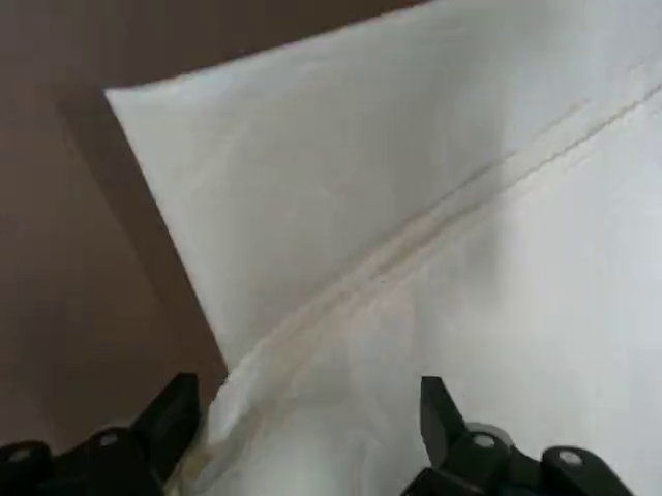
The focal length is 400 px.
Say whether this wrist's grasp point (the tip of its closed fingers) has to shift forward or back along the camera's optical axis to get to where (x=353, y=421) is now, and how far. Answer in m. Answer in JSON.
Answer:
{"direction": "forward", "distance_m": 0.022}

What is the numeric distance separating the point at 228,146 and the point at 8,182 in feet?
0.247

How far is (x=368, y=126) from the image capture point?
0.532 ft

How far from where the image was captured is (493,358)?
194 mm

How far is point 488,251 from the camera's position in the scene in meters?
0.184

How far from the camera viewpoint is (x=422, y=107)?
0.166 m

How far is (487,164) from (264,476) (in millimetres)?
164

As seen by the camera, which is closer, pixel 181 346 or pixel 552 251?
pixel 181 346

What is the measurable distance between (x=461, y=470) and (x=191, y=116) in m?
0.140

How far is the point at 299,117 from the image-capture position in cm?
15.6

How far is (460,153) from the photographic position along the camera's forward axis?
0.568ft

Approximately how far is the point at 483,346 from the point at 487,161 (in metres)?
0.087

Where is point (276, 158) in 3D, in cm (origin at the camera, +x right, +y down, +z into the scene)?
(-2.2, -3.7, 15.6)

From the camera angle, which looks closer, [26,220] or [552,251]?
[26,220]

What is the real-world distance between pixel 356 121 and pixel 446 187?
4.9 cm

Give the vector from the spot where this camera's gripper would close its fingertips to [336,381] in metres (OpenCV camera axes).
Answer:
(0.010, 0.005, 0.017)

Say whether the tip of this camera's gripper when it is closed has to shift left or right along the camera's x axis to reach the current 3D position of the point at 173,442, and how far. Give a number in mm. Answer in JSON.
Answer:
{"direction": "left", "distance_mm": 40}

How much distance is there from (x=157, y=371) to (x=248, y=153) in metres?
0.094

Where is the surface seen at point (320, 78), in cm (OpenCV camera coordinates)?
(-0.5, -6.8, 15.5)

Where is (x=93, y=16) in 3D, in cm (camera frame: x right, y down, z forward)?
(-8.1, -8.0, 13.4)

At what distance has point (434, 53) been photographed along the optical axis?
6.42 inches

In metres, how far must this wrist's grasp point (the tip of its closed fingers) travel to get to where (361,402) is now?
0.034

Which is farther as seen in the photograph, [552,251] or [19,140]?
[552,251]

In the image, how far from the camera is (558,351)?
204 millimetres

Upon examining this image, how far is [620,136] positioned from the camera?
0.190 metres
